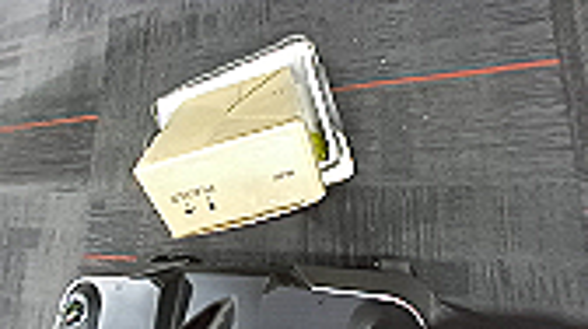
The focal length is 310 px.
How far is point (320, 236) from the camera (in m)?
0.707
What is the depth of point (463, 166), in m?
0.637
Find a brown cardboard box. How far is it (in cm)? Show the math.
Position in the image: (229, 173)
Edges: (146, 186), (305, 133)
Apparent span = √((305 - 146)² + (186 - 133)²) = 168 px
Physical span ≈ 24.9 cm
Distance = focal length · physical span / apparent span = 310 · 24.9 / 168 = 45.9 cm
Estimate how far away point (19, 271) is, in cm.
100.0
